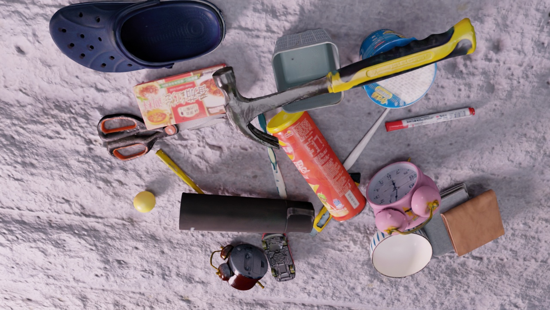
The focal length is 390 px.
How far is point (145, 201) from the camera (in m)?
0.726
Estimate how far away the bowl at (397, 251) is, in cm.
77.7
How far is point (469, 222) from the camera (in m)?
0.729
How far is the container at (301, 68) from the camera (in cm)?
57.6
